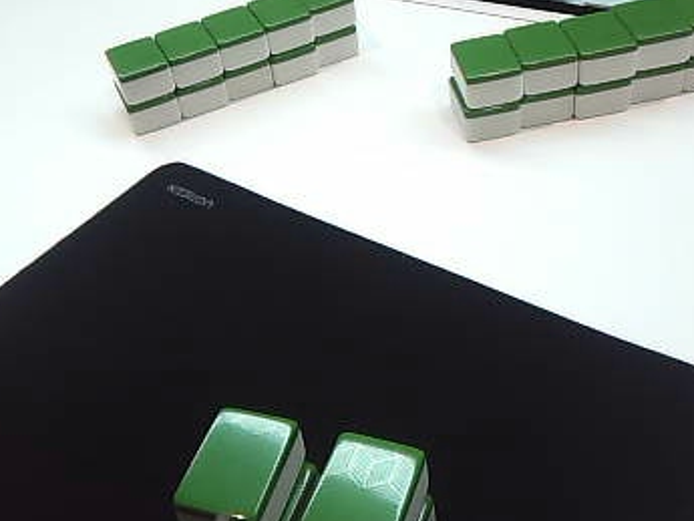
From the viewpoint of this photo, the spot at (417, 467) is 32 cm away.
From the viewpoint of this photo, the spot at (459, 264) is 46 cm away.
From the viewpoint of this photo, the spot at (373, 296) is 45 cm away.
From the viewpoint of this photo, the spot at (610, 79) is 53 cm away.
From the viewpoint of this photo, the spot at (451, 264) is 47 cm away.
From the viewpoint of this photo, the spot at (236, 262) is 48 cm away.
